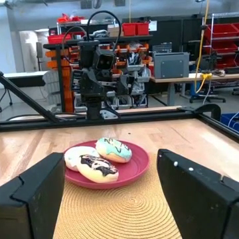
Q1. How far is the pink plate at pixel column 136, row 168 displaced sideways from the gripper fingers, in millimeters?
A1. That's 80 millimeters right.

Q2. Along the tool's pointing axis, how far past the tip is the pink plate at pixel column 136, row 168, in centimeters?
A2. The pink plate at pixel column 136, row 168: 28.0 centimeters.

